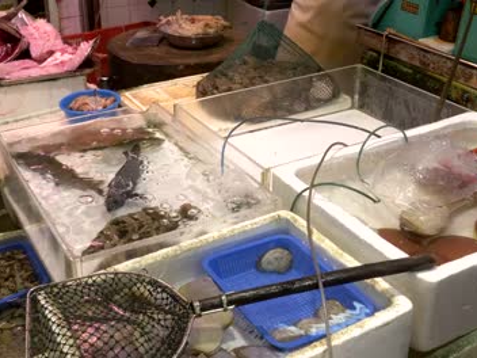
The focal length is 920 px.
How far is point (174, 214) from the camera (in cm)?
219.4
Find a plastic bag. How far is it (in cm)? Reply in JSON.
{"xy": [427, 175], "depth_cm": 227.7}
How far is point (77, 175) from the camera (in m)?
2.356
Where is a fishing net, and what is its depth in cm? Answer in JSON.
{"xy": [267, 69], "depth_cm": 291.9}
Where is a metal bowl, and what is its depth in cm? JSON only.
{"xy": [193, 41], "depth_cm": 329.5}
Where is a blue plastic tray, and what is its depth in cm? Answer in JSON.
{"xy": [289, 307], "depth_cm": 198.0}
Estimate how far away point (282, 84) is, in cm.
279.7
